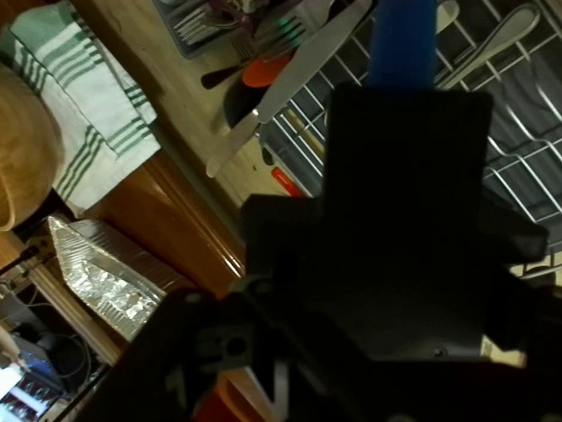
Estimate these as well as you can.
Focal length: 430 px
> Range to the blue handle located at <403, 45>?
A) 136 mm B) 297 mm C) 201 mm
A) 136 mm
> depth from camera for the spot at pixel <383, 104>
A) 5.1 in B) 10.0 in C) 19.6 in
A) 5.1 in
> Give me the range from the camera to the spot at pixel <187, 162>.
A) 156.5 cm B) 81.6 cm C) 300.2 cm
B) 81.6 cm
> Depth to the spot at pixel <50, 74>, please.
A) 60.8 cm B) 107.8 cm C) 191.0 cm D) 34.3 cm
A) 60.8 cm
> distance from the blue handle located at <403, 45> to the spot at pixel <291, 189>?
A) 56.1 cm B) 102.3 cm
A) 56.1 cm
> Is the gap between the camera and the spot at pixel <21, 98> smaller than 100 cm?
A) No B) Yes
B) Yes
